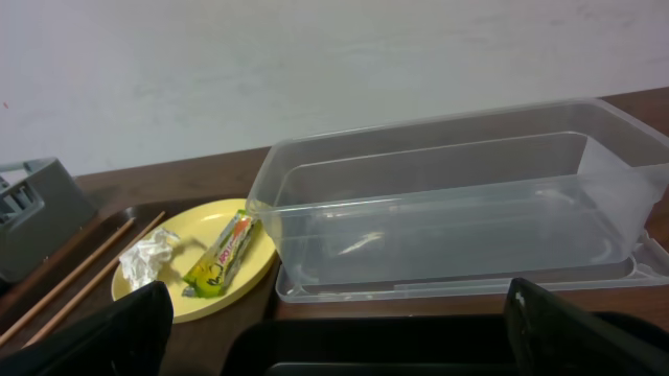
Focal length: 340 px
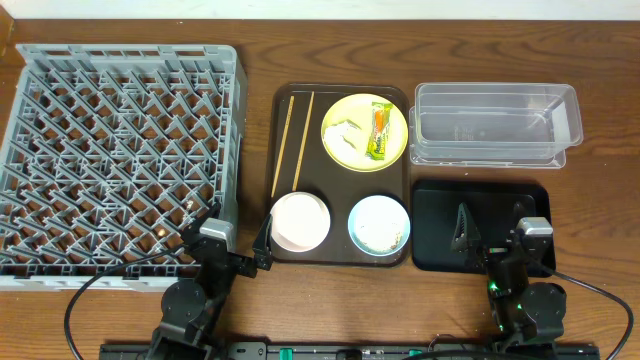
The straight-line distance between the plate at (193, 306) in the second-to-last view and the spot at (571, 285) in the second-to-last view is 33 centimetres.
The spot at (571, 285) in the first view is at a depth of 26 centimetres.
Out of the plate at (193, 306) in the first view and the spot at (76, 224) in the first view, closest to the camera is the plate at (193, 306) in the first view.
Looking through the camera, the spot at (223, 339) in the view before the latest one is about 29 centimetres away.
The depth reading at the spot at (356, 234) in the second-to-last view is 28 centimetres.
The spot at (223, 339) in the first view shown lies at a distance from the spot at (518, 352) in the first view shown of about 26 centimetres.
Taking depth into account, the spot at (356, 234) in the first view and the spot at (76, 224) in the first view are 48 centimetres apart.
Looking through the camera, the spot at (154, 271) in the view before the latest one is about 36 centimetres away.
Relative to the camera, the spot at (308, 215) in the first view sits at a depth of 26 centimetres.
